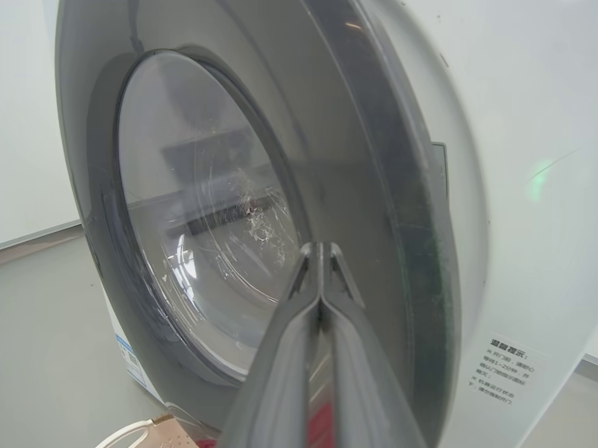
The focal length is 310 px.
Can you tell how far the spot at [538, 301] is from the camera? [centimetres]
Roughly 17cm from the viewpoint.
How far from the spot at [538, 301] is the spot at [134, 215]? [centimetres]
About 40cm apart.
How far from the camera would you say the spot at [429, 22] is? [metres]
0.17m from the camera.
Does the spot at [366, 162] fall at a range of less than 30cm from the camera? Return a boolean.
True
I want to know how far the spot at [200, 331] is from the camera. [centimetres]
Estimated at 35cm.
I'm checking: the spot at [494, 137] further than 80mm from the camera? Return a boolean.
True
